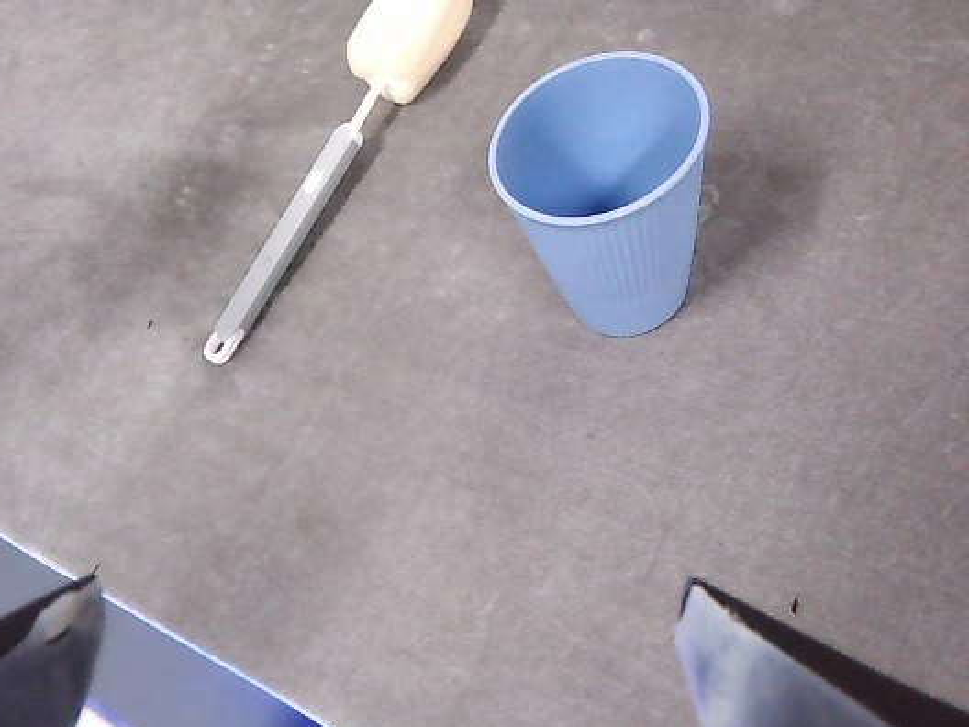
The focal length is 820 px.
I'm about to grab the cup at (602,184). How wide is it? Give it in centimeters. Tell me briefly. Width-wise, the cup at (602,184) comes in at 8.1 cm.
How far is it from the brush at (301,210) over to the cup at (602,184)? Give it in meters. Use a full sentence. From the brush at (301,210) to the cup at (602,184) it is 0.187 m.
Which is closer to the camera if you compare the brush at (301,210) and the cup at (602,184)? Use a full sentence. Between the cup at (602,184) and the brush at (301,210), the nearer to the camera turns out to be the cup.
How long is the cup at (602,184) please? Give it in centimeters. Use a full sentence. The maximum extent of the cup at (602,184) is roughly 11.4 cm.
